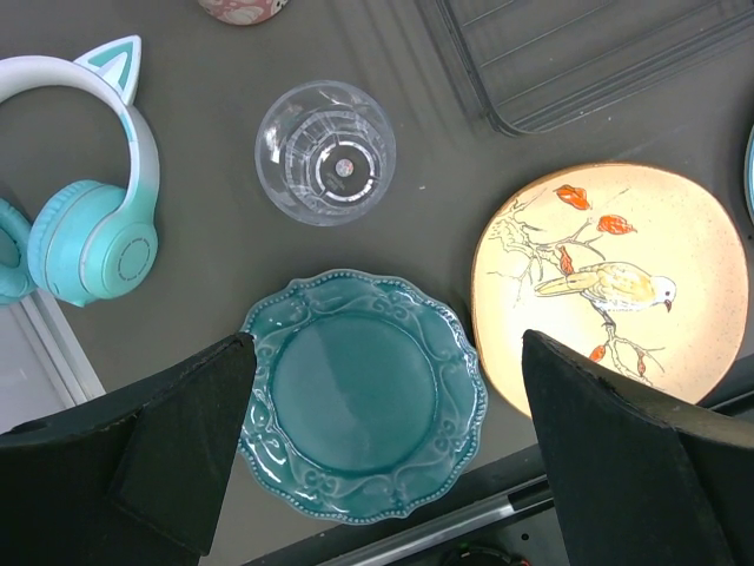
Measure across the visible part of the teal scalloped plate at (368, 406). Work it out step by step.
True span: about 19.9 cm
Opposite edges: (361, 524), (366, 274)
Span in pixels = sqrt((366 - 361)^2 + (524 - 274)^2) = 250 px
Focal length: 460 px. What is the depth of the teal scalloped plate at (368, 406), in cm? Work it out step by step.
Depth = focal length * true span / span in pixels = 460 * 19.9 / 250 = 36.6 cm
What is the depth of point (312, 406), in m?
0.372
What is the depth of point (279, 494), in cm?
36.6
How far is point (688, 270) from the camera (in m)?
0.336
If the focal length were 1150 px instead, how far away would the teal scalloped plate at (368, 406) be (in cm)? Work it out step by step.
Depth = focal length * true span / span in pixels = 1150 * 19.9 / 250 = 91.5 cm
